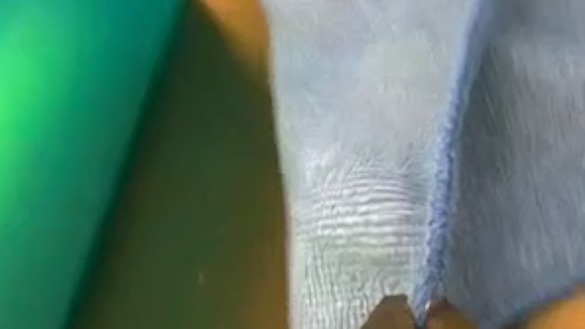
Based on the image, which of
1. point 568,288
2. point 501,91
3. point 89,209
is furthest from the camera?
point 89,209

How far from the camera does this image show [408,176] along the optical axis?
13.6 centimetres

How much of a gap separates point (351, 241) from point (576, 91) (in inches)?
2.31

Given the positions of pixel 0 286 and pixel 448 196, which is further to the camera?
pixel 0 286

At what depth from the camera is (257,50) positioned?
204mm

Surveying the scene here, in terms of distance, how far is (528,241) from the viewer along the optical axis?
125mm

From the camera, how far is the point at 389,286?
0.124 metres

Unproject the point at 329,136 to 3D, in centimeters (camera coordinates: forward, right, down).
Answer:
(15.4, 0.9, -0.6)

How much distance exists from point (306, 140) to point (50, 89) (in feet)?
0.238

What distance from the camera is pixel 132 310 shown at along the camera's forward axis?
172 mm

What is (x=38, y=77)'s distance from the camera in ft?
0.578

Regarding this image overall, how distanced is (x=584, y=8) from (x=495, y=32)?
0.021 metres

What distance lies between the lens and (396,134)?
144 millimetres

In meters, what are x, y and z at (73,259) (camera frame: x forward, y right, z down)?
(0.180, -0.060, 0.026)

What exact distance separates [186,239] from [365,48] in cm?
7.0

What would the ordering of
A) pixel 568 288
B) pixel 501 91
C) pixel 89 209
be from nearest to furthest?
1. pixel 568 288
2. pixel 501 91
3. pixel 89 209

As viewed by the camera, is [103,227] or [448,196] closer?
[448,196]

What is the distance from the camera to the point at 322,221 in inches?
5.50

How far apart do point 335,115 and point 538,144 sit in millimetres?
49

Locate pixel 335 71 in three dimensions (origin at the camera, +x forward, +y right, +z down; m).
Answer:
(0.168, 0.012, -0.024)

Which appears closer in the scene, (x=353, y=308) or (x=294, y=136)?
(x=353, y=308)

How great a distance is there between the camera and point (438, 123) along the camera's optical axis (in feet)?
0.464

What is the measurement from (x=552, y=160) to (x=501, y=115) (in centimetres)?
1.6
